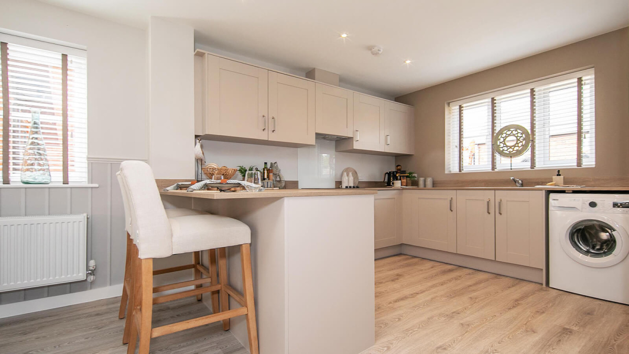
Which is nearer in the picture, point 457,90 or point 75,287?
point 75,287

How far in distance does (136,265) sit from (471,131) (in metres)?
4.05

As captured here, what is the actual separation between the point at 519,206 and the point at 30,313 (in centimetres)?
423

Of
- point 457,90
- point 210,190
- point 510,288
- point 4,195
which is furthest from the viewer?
point 457,90

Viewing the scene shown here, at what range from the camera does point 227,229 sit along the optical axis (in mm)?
1500

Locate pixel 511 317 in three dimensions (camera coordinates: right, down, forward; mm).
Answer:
(1382, 980, 2141)

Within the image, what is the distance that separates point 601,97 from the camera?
293 centimetres

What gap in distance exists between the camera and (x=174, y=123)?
266 centimetres

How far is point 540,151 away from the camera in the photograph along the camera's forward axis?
341 centimetres

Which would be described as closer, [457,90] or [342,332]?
[342,332]

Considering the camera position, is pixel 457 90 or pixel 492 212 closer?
pixel 492 212

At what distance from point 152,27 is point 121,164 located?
1.74 m

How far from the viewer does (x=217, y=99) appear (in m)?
2.80

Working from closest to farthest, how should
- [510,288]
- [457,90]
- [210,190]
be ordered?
1. [210,190]
2. [510,288]
3. [457,90]

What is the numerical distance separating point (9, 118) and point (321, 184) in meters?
3.02

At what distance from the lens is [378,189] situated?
3.80m

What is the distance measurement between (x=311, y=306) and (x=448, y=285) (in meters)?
1.87

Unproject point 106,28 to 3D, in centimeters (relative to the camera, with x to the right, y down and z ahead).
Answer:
(-178, -127, 261)

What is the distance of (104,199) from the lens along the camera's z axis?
8.45 ft

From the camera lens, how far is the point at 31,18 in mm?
2330

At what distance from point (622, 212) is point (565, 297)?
0.81 m

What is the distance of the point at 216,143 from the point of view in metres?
3.17

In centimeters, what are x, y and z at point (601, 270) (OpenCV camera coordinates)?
(231, 75, 246)
